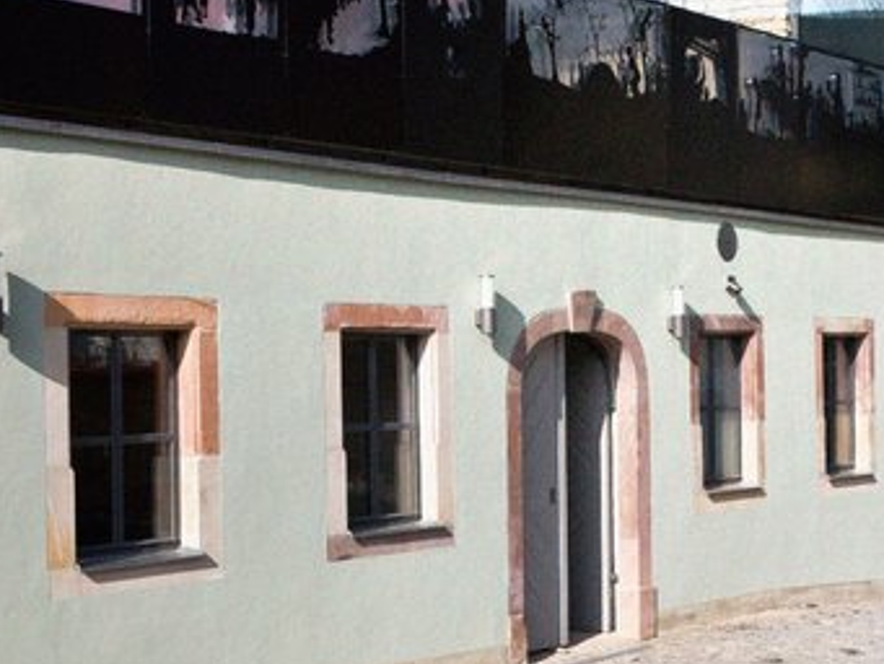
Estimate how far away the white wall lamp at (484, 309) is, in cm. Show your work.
Opposite edges: (489, 273), (484, 336)
True span ≈ 37.1 cm
Apparent span = √((489 - 484)² + (336 - 273)²) = 63 px
Focal length ≈ 2000 px
Distance from the camera = focal length × true span / apparent span = 2000 × 37.1 / 63 = 1177.8 cm
